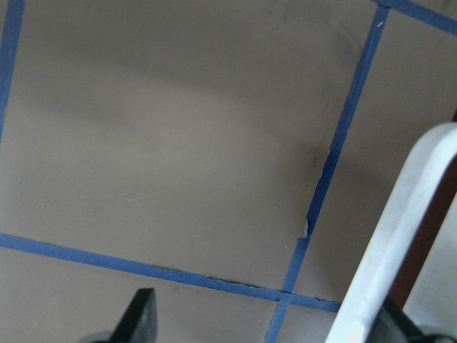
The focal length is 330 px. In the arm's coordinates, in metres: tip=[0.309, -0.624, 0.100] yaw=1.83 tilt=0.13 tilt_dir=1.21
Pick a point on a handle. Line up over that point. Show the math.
Handle: at (385, 250)
Going straight down, the gripper lands at: (232, 225)
Gap right in the picture: about 0.041 m
Gap up in the picture: about 0.037 m (as if seen from straight overhead; perspective puts the point's pixel below the landing spot)
Picture right, in the arm's axes = (cos(yaw), sin(yaw)) = (cos(1.83), sin(1.83)) = (-0.256, 0.967)
Picture up, in the arm's axes = (-sin(yaw), cos(yaw)) = (-0.967, -0.256)
Move = gap right * picture right + gap up * picture up = 0.041 * (-0.256, 0.967) + 0.037 * (-0.967, -0.256) = (-0.046, 0.030) m
Goal = tip + move = (0.309, -0.624) + (-0.046, 0.030) = (0.263, -0.594) m
Distance to move = sqrt((-0.046)^2 + 0.030^2) = 0.055 m
Already lined up (within 0.02 m)? 0.055 >= 0.02, so no
